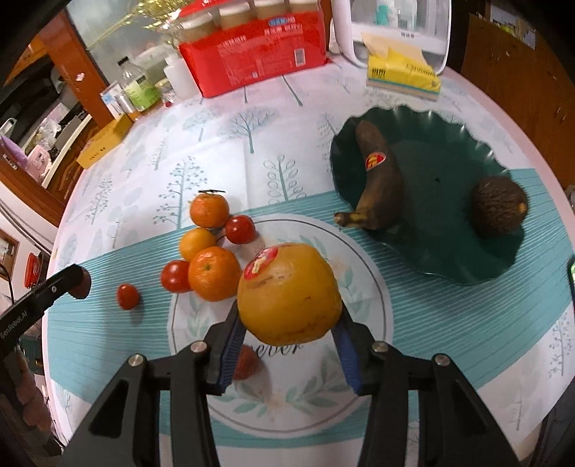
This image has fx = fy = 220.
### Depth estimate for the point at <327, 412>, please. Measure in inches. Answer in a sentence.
The point at <327, 412> is at a depth of 5.2 in.

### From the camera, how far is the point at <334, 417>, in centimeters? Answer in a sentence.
The distance between the lens and the point at <334, 417> is 13.0 cm.

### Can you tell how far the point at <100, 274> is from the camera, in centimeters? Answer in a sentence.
The camera sees the point at <100, 274> at a depth of 22.6 cm.

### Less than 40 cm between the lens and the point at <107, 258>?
Yep

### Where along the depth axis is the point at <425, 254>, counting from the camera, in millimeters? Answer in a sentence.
From where the picture was taken, the point at <425, 254> is about 154 mm away.

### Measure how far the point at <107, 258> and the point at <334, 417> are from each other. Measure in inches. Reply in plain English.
Straight-line distance, the point at <107, 258> to the point at <334, 417>: 13.0 in.

